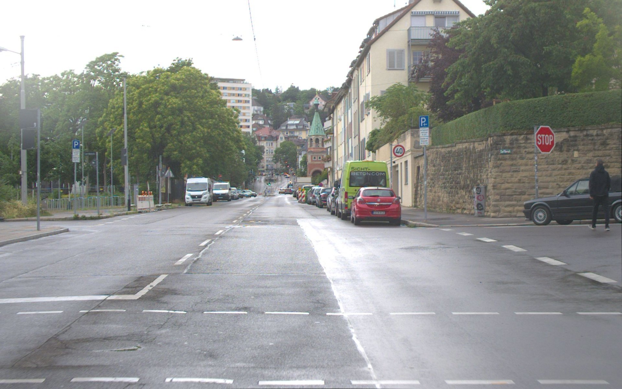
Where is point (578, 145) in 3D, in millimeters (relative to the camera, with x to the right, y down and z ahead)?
(9156, -1513, 37686)

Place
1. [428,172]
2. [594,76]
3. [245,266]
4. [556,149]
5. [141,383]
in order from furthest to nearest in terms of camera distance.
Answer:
[428,172]
[594,76]
[556,149]
[245,266]
[141,383]

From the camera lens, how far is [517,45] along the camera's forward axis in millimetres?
41118

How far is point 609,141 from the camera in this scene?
121 ft

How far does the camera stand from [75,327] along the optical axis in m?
11.5

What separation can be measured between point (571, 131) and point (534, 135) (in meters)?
1.31

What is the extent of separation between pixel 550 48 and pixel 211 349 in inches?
1334

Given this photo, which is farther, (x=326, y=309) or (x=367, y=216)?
(x=367, y=216)

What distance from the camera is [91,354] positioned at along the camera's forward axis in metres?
9.92

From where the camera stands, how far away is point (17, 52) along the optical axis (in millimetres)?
59792

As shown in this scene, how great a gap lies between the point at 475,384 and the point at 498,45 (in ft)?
112

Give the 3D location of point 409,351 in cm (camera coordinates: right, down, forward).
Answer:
(91, 145, 1008)

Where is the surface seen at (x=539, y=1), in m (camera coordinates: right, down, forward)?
(8.75, -7.11, 42.11)

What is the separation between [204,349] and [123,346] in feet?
2.53

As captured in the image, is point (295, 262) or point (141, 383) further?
point (295, 262)

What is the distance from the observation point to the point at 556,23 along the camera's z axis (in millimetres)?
41113

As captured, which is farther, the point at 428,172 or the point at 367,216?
the point at 428,172

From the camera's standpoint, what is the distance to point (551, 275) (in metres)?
17.7

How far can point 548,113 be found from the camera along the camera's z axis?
128ft

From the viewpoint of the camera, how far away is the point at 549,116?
38.8 m

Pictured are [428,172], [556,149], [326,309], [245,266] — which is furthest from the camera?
[428,172]

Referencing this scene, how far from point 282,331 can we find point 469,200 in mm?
36397

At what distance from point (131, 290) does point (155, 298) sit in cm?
123
